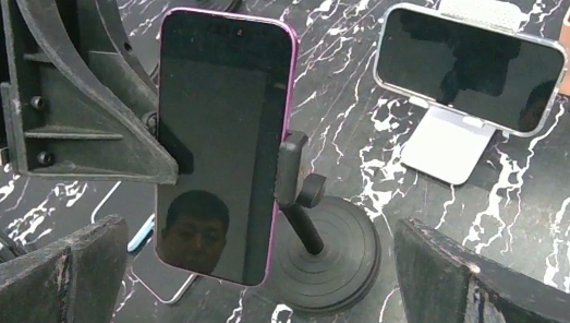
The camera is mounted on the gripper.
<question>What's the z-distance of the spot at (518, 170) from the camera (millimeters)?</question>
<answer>425</answer>
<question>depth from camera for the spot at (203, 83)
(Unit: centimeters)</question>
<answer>23.9</answer>
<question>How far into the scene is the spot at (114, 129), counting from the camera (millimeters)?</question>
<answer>244</answer>
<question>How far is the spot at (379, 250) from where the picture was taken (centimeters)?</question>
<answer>42.7</answer>
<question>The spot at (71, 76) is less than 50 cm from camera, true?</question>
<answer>yep</answer>
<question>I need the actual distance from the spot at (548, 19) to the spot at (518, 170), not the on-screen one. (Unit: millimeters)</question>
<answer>182</answer>
